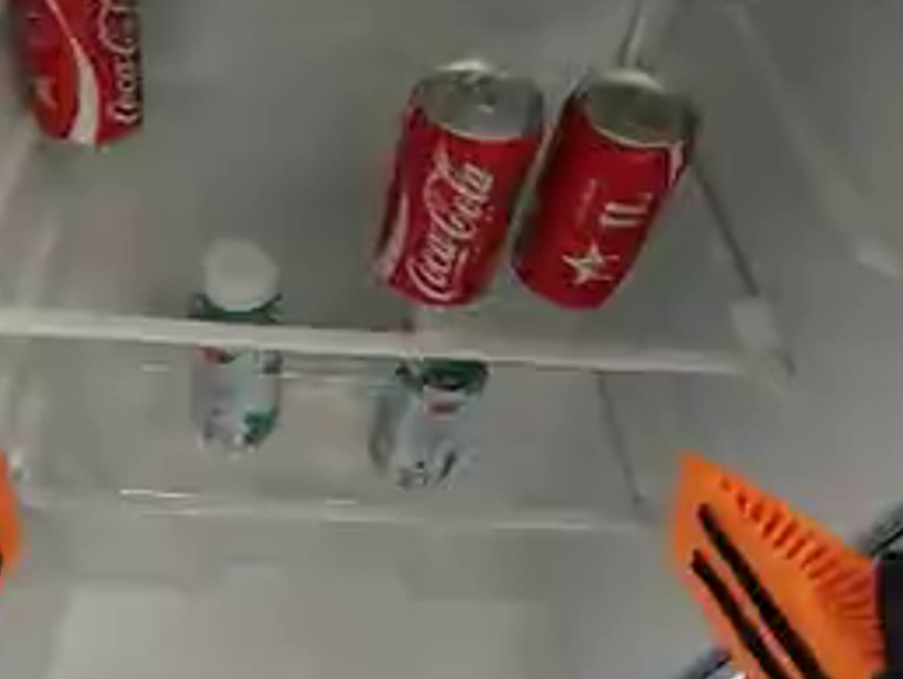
<question>Between saying the small bottle seen at column 239, row 400 is on the photo's right and saying it is on the photo's left, which is accurate, the second or the first?
(A) the second (B) the first</question>
<answer>A</answer>
<question>To spot the small bottle seen at column 239, row 400 near the end of an edge-to-edge sweep of the photo, should the sweep begin at the left or right edge?
(A) right (B) left</question>
<answer>A</answer>
<question>If depth is the z coordinate along the optical axis, pointing away from the lens, is the depth of the small bottle seen at column 239, row 400 lower than that of the red can seen at column 453, row 187?
(A) yes (B) no</question>
<answer>B</answer>
